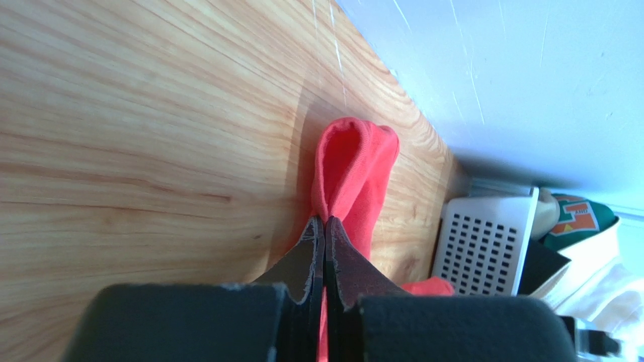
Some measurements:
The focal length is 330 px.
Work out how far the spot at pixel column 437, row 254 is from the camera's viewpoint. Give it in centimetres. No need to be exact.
45 cm.
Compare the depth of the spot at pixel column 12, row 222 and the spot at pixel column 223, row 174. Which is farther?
The spot at pixel column 223, row 174.
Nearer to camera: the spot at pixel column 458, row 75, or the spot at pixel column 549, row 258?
The spot at pixel column 458, row 75.
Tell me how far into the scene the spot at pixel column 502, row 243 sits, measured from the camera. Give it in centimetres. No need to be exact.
39 cm.
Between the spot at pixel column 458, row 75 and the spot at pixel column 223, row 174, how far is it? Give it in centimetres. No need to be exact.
16 cm.
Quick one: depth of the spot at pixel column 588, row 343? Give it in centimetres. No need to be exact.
32 cm.
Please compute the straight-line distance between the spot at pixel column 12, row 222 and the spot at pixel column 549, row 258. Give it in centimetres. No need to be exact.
46 cm.
